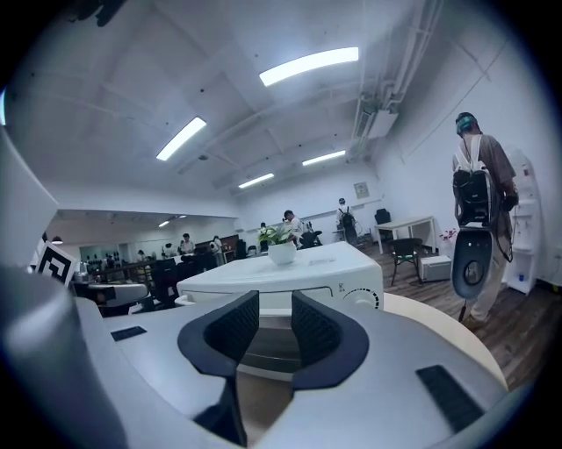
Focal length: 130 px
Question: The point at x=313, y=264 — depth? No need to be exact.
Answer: 0.2 m

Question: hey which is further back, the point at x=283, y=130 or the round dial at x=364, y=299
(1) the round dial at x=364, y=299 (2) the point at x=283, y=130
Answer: 2

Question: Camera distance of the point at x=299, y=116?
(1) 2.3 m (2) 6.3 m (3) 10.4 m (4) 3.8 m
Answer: 1

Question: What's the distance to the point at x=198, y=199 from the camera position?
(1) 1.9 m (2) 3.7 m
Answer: 2

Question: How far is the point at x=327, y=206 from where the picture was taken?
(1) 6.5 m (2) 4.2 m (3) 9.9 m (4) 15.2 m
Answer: 2

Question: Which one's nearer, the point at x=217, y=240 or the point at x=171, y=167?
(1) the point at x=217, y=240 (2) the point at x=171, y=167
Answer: 2

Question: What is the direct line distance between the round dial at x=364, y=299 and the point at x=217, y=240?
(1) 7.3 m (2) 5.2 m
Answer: 2

